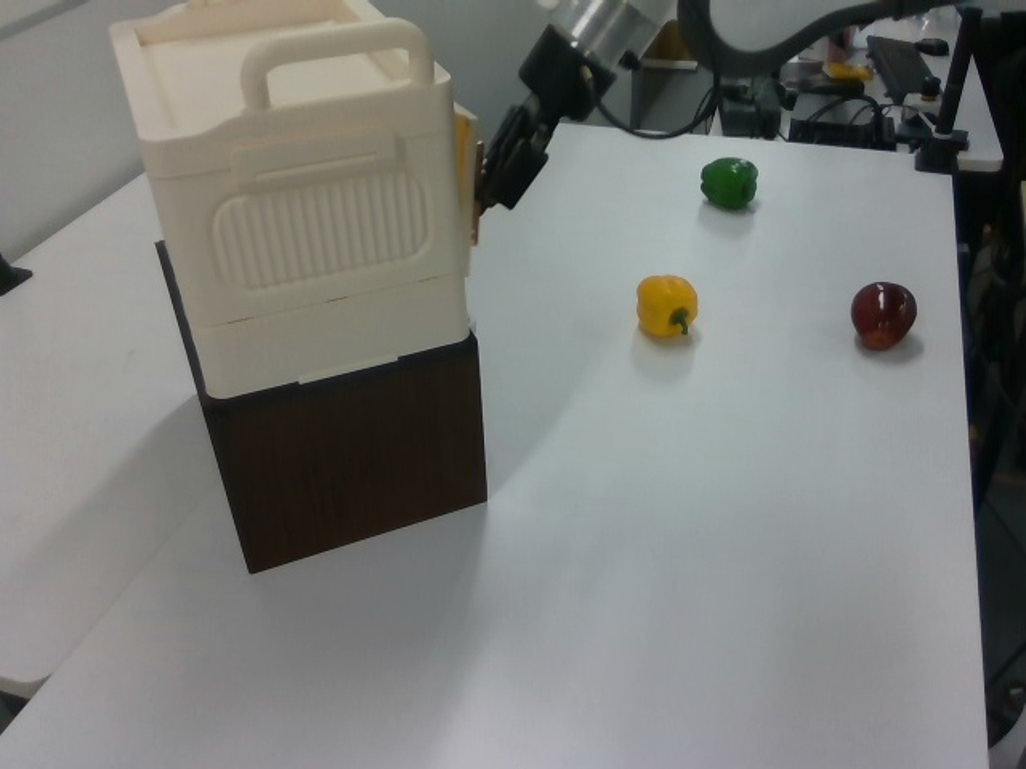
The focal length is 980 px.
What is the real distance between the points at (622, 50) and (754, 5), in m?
0.143
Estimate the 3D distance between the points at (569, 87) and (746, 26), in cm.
17.5
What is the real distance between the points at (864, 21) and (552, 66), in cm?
25.3
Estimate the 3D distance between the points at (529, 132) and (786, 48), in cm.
23.0
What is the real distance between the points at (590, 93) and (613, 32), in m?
0.056
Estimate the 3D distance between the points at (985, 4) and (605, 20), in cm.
28.8
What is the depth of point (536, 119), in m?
0.847
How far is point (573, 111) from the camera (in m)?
0.850
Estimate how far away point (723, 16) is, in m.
0.710
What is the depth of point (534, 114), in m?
0.854
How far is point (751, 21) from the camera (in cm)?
70.7
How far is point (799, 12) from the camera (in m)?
0.707
